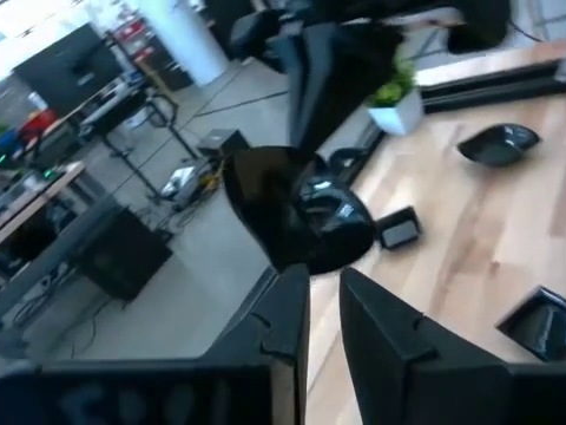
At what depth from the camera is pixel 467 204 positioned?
1.658 ft

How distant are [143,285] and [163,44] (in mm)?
3748

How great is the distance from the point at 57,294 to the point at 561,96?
3.327m

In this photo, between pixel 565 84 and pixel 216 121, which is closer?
pixel 565 84

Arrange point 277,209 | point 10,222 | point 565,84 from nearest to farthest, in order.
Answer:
point 277,209 → point 565,84 → point 10,222

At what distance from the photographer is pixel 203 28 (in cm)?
521.6

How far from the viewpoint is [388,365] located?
0.216 ft

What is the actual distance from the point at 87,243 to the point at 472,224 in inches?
101.24

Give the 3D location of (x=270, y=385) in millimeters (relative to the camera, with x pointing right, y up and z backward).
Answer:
(-1, -16, -36)

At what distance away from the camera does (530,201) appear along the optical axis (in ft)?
1.492

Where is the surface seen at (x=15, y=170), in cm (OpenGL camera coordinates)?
(-202.9, 31.8, -292.1)

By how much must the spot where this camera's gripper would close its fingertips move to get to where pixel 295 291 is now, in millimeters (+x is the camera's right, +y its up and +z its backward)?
(-10, 2, 22)

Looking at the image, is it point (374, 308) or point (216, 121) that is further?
point (216, 121)

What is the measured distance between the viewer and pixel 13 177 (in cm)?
288.3

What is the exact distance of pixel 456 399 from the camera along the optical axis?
0.045 m

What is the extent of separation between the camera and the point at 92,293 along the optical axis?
3.180 metres

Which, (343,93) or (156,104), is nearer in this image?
(343,93)

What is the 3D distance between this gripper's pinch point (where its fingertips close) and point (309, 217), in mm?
98

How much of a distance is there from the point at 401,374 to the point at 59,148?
12.840ft

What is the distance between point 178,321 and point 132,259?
2.319 feet

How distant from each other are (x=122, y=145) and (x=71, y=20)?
1655 millimetres

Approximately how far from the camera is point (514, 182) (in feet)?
1.602

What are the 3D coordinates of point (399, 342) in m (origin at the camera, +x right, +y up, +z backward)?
(0.020, -0.022, -0.064)

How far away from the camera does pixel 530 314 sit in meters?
0.354

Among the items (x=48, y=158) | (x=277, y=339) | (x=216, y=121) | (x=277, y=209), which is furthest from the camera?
(x=216, y=121)

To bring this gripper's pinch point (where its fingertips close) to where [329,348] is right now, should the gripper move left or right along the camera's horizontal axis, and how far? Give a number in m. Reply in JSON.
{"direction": "right", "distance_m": 0.044}

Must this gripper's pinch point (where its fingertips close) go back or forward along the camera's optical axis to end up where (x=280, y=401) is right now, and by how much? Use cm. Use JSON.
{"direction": "back", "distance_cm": 6.7}
